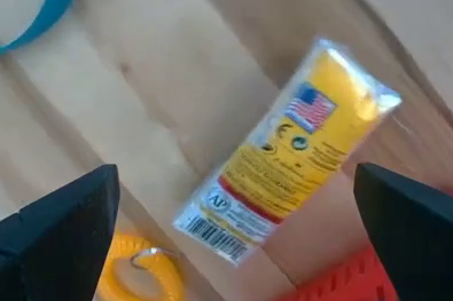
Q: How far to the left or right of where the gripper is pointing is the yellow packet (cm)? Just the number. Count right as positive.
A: 1.6
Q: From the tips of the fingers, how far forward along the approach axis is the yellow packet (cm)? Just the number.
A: 2.0
